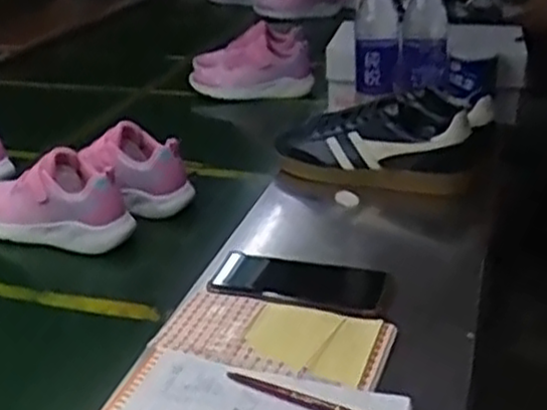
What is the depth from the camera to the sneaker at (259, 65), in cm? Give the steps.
Edge pixels: (188, 78), (313, 73)
Physical size across the line of sight ≈ 22.3 cm
Apparent size = √((313 − 188)² + (78 − 73)²) = 125 px
Focal length ≈ 780 px
Depth = focal length × physical size ÷ apparent size = 780 × 22.3 ÷ 125 = 139.2 cm
